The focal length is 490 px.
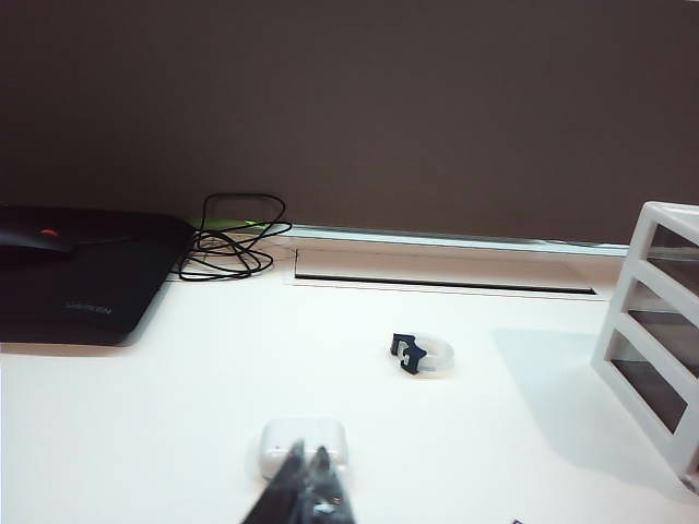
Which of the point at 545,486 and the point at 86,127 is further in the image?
the point at 86,127

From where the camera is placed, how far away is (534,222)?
0.712 metres

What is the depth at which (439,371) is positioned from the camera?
1.418 ft

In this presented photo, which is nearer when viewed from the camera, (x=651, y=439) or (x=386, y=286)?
(x=651, y=439)

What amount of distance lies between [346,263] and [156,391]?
0.987ft

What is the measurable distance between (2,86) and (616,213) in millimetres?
817

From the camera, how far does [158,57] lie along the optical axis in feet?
1.936

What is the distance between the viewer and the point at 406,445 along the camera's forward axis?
34.9 centimetres

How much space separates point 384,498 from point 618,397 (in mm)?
236

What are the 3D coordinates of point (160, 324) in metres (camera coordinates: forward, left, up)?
(0.461, 0.184, -0.057)

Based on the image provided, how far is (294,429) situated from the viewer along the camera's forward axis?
0.323 meters

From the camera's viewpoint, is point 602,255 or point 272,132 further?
point 602,255

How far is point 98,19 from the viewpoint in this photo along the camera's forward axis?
568 millimetres

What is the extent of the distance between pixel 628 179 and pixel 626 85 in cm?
12.9

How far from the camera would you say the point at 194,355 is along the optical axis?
42.3cm

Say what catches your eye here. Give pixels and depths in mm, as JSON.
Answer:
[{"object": "white rounded case", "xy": [303, 431], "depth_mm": 322}]

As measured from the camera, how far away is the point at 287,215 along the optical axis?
2.240 feet

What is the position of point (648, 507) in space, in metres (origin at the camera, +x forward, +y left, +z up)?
(0.319, -0.186, -0.157)
